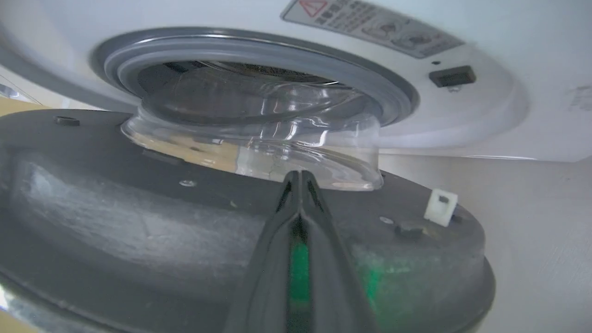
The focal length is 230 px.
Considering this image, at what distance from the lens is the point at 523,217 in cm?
44.9

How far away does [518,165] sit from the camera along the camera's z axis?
0.460 meters

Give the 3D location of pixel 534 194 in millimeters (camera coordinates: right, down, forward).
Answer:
(482, 62, 438)

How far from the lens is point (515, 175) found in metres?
0.463

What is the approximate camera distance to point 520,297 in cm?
43.8

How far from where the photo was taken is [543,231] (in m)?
0.424

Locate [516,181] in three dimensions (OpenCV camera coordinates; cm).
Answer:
(46.3, 3.7, 46.1)

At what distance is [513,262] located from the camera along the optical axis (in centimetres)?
45.3

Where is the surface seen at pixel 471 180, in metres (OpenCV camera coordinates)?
(0.408, 0.040, 0.520)

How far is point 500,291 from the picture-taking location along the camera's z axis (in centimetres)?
46.3

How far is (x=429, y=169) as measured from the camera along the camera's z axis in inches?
22.99

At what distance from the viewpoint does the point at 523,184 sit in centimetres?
45.3

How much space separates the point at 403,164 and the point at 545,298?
388mm
